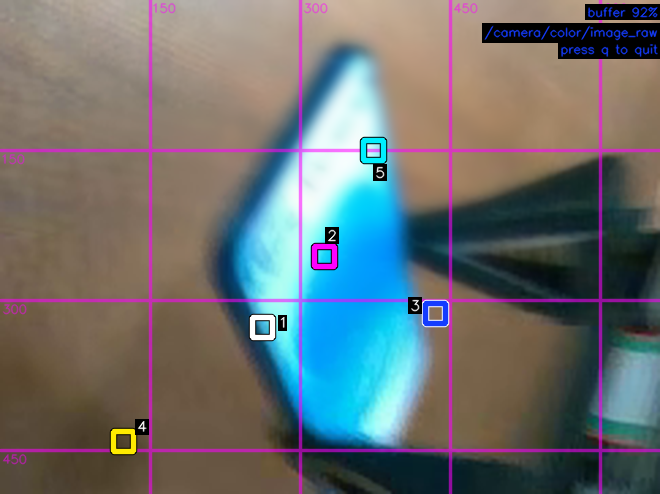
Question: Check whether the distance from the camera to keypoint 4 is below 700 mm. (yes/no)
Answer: Yes.

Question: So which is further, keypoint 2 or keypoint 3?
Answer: Keypoint 3.

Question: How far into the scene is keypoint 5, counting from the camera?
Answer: 233 mm.

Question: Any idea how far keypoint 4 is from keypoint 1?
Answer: 142 mm.

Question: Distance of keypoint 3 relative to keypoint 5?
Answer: 300 mm.

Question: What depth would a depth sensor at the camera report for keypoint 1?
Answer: 205 mm.

